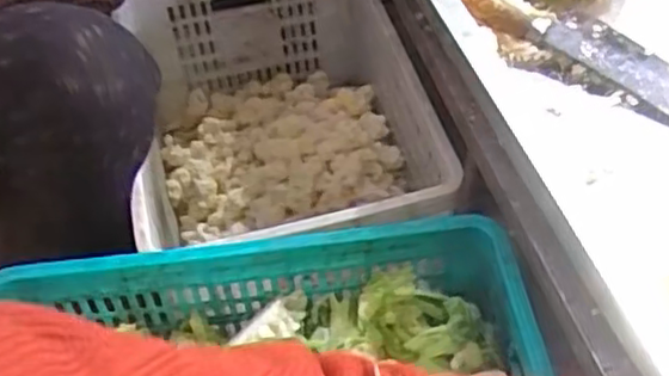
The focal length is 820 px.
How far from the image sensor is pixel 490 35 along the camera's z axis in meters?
0.832

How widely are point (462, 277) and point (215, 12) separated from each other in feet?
1.893

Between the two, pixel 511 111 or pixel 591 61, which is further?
pixel 591 61

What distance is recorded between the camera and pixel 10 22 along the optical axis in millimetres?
781

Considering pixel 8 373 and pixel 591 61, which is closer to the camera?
pixel 8 373

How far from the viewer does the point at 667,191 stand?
699 millimetres

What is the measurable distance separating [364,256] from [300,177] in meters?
0.268

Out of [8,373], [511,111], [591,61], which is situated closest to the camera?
[8,373]

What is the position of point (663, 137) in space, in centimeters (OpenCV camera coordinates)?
(31.4, -4.8, 76.2)

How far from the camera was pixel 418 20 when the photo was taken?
3.010 ft

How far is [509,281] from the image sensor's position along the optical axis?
81.1cm

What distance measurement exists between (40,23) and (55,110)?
7.9cm

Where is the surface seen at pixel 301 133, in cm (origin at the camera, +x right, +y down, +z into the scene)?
(-4.3, -7.4, 111.2)

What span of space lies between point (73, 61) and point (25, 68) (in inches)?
1.70

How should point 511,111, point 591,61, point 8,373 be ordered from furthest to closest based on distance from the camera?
point 591,61, point 511,111, point 8,373

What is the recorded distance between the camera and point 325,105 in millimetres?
1158

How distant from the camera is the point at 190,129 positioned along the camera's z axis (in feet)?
4.134

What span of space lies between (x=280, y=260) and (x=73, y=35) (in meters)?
0.288

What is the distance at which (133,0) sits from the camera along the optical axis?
3.920 ft

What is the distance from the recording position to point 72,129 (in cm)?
73.1

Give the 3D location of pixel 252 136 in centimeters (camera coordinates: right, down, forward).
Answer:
(-11.6, -7.3, 118.6)

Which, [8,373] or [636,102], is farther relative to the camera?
[636,102]

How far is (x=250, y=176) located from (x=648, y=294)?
63.0cm
